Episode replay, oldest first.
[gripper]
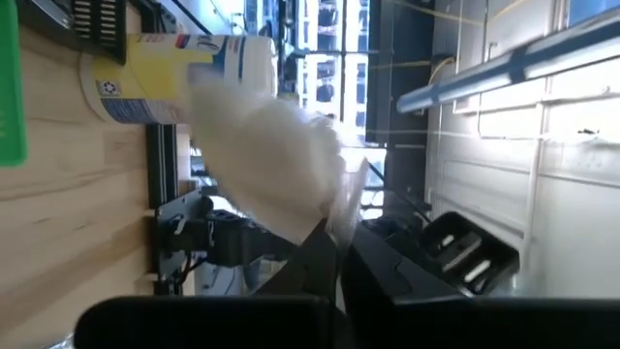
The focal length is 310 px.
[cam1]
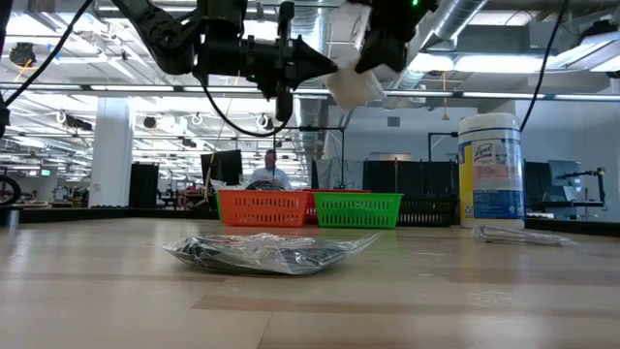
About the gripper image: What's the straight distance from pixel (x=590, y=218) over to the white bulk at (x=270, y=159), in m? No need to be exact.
About 2.9 m.
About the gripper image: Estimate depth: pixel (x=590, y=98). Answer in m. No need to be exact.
About 2.2 m.
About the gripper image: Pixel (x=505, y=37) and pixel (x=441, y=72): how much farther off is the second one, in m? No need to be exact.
About 1.1 m.
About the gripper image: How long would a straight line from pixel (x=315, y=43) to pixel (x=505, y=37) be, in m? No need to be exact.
About 2.2 m.
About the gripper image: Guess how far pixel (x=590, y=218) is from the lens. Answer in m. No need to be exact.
About 2.2 m.
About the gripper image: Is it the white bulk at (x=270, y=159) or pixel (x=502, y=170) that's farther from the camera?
Pixel (x=502, y=170).
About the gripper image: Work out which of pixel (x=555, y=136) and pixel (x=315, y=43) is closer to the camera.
Pixel (x=555, y=136).
